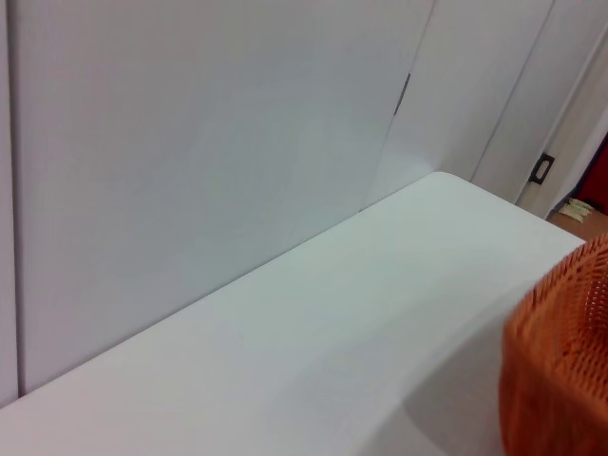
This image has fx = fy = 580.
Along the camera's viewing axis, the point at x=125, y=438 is 0.353m out.
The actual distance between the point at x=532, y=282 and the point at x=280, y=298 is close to 0.289m.
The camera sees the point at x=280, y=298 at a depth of 0.497m.
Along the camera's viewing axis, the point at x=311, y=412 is 0.402m out.
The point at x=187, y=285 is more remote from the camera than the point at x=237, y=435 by 0.072m.
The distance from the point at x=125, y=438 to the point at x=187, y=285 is 0.126m.
